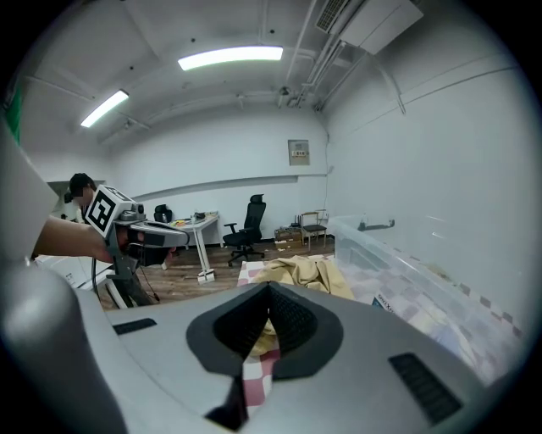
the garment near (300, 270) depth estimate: 381mm
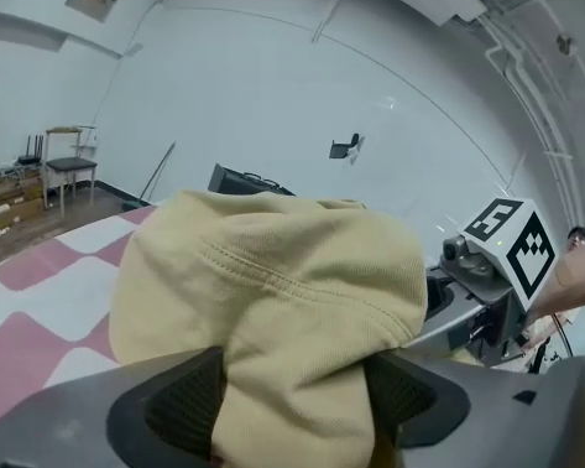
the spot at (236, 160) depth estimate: 1569mm
